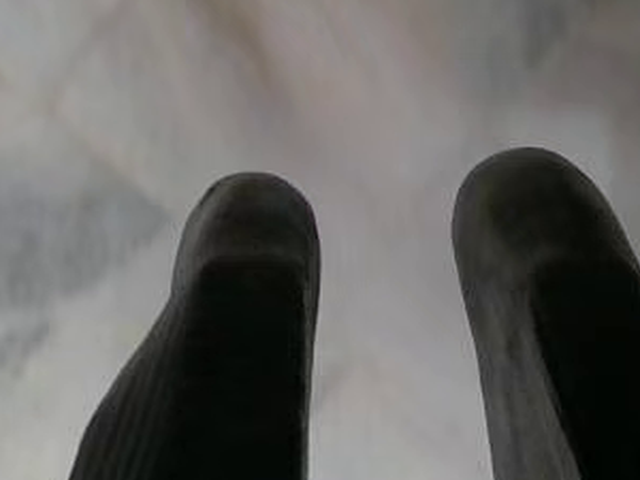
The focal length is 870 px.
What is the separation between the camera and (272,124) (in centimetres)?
64.7

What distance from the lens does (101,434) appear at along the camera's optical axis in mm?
74

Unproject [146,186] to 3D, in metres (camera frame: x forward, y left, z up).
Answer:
(0.667, 0.133, 0.041)

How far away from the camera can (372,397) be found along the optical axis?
0.658m

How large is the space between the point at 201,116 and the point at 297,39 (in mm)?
93

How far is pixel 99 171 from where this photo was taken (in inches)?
26.45

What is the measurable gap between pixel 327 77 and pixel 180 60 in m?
0.114

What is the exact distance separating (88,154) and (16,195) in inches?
2.70

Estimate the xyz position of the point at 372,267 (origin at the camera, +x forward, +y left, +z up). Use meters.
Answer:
(0.648, -0.039, -0.020)

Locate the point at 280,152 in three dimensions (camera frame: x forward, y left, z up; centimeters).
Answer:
(64.9, 2.9, 6.6)

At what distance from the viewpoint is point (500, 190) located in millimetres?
91

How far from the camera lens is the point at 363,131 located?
63.7cm

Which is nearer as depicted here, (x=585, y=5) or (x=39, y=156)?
(x=585, y=5)

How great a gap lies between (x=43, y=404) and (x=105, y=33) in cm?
29.7

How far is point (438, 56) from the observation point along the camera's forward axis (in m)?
0.622

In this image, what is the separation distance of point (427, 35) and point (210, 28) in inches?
6.42

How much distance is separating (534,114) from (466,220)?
54.6cm

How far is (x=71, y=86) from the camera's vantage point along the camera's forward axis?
2.189 feet

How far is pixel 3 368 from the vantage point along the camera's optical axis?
2.311 feet
